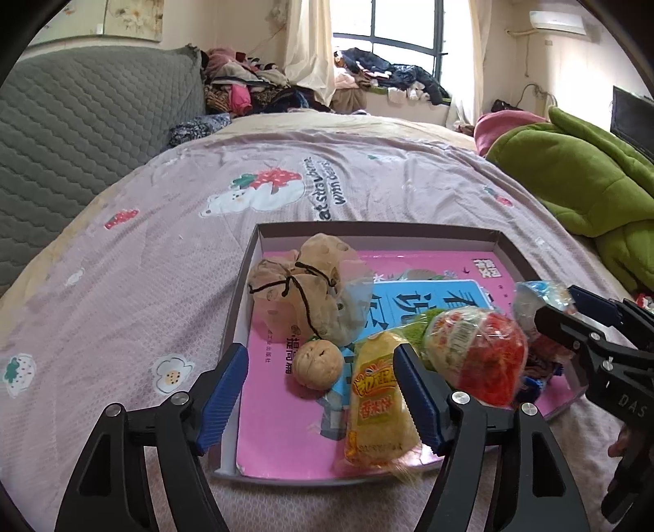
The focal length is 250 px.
Work out which of the surface at [247, 101] and the surface at [346, 94] is closer to the camera.
Answer: surface at [247, 101]
Work out which of the walnut at [318, 364] and the shallow box at [497, 242] is closer to the camera.
Answer: walnut
Work out which of the surface at [187, 196] and the surface at [143, 161] is closer to the camera.
Answer: surface at [187, 196]
Work out which of the surface at [275, 201] and the surface at [367, 400] is closer to the camera.
Answer: surface at [367, 400]
how far is the walnut at [318, 364] from the surface at [143, 161] in real life
(in mm) Digits only.
Answer: 961
What's the as-the-crow-flies distance from the shallow box at [497, 242] to the surface at [275, 201]? (in mm) Digits only.
Answer: 304
Please determine how far apart the surface at [346, 94] and the surface at [164, 385] are. (in mm) Digits only.
Answer: 2569
